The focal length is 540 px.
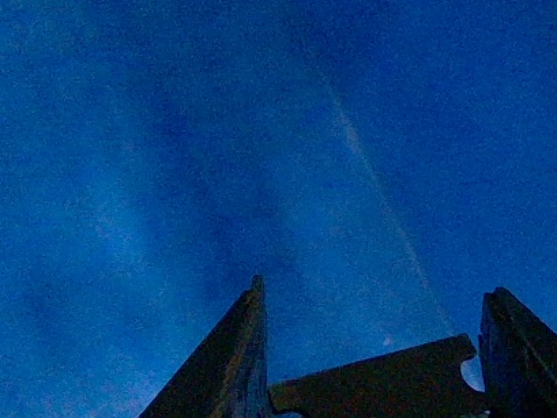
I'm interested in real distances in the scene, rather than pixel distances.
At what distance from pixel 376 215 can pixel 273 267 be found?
5.2 centimetres

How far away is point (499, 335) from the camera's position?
8.7 centimetres

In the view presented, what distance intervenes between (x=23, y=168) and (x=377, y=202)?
0.150 metres

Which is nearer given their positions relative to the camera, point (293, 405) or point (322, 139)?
point (293, 405)

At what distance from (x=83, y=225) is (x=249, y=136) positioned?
0.078 meters

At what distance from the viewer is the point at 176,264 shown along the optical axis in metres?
0.227

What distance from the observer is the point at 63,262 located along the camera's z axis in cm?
22.3

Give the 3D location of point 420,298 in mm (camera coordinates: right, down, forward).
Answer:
(62, 39, 233)

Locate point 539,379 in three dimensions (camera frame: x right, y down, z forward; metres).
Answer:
(0.037, 0.024, 0.073)

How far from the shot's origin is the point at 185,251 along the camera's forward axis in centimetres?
23.0

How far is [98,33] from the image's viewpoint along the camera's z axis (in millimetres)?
254

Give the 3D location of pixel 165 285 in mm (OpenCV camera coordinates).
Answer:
(-45, 30, 225)

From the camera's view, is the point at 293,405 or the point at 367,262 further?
the point at 367,262

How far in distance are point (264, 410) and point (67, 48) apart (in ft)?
0.711

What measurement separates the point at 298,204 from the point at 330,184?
1.7 cm

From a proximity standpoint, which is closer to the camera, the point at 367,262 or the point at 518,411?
the point at 518,411

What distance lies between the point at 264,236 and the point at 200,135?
5.4 centimetres

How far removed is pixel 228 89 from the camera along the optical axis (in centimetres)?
25.3

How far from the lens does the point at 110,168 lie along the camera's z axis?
23.6 centimetres

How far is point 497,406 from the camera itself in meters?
0.084

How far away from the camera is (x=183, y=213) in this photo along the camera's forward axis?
0.767 ft
